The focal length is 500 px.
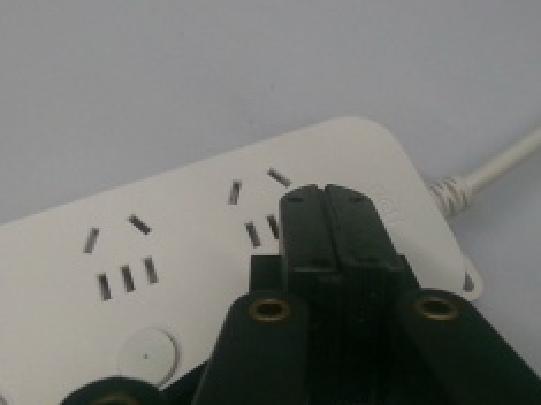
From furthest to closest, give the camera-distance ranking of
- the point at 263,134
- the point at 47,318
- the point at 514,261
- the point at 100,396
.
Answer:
the point at 263,134, the point at 514,261, the point at 47,318, the point at 100,396

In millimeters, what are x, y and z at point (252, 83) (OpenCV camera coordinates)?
(-8, -49, 206)

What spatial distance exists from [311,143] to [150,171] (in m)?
0.064

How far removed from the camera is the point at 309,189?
11.9 cm

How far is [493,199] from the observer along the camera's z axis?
0.602ft

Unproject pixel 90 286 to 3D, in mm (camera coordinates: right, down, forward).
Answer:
(-49, 23, 136)

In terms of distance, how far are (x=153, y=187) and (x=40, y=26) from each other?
120mm

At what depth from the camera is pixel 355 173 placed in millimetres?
153

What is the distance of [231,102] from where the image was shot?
201 millimetres

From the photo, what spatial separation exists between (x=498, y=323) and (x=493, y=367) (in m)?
0.115

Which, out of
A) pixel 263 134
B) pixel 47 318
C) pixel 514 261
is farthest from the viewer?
pixel 263 134

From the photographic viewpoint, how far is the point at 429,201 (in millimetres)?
148

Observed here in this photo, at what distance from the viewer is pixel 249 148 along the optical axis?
0.157 meters

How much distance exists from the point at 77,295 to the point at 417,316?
0.098 meters

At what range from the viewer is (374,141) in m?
0.158

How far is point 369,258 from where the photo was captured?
81 millimetres

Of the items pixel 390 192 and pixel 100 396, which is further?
pixel 390 192

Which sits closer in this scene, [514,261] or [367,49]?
[514,261]

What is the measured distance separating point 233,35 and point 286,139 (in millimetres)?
83

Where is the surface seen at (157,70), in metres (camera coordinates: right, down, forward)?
(-0.047, -0.055, 0.208)

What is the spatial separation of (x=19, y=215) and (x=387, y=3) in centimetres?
18.0

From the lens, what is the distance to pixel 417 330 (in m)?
0.067
